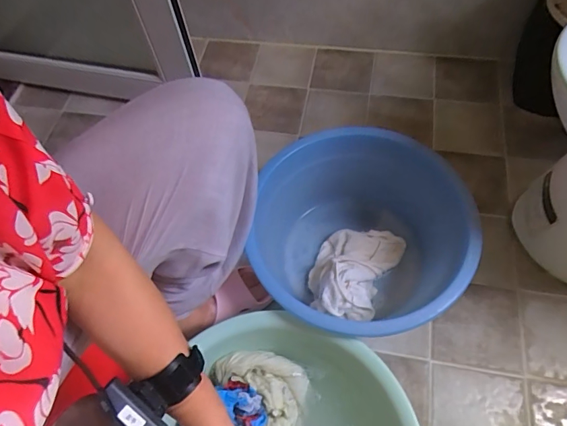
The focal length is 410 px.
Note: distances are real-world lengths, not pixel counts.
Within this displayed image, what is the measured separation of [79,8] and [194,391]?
786 millimetres

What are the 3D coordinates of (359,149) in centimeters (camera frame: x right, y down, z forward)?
(14.2, -11.9, 77.3)

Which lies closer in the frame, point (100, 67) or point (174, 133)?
point (174, 133)

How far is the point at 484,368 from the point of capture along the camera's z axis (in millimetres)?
698

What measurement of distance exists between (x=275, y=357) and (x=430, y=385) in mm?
268

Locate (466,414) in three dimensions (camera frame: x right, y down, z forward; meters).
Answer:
(0.294, 0.324, 0.666)

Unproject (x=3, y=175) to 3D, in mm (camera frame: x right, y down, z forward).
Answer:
(-178, -24, 263)

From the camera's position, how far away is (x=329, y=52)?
1.140 meters

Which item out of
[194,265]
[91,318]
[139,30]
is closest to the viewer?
[91,318]

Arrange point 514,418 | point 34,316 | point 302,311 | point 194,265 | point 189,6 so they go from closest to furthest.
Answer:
point 34,316
point 194,265
point 302,311
point 514,418
point 189,6

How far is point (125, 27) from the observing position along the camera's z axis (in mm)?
831

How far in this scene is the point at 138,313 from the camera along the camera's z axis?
0.390 m

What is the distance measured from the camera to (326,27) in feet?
3.582

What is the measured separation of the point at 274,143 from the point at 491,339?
0.606 m

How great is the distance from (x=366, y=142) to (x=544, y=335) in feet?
1.481

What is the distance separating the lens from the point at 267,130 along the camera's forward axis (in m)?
0.993

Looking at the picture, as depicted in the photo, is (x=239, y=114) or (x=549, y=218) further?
(x=549, y=218)

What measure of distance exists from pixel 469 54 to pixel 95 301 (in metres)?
1.064

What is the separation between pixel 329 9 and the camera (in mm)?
1046

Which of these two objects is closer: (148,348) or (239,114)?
(148,348)

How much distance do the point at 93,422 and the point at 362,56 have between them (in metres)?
1.023

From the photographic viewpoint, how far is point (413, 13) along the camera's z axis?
995mm

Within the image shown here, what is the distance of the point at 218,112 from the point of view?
41.0 centimetres
